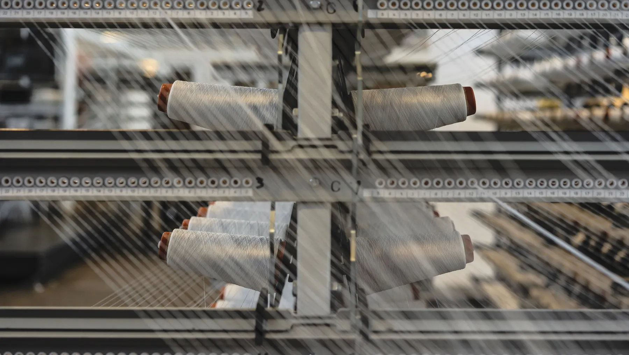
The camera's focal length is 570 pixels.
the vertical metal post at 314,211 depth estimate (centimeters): 114.6
